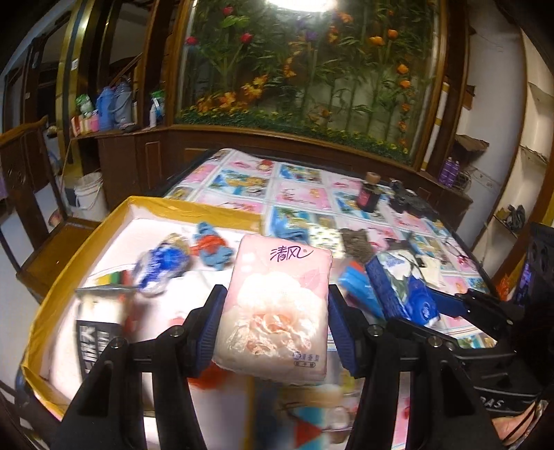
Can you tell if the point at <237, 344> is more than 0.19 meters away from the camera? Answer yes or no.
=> No
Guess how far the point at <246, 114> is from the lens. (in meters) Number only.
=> 1.236
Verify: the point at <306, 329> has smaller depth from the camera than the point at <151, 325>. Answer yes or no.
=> Yes
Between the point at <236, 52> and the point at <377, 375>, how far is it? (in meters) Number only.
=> 1.545
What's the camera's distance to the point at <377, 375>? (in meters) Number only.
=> 0.053
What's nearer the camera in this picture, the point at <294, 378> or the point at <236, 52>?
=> point at <294, 378>
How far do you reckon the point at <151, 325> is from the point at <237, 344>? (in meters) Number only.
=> 0.155
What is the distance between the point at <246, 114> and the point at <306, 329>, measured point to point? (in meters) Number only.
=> 1.425
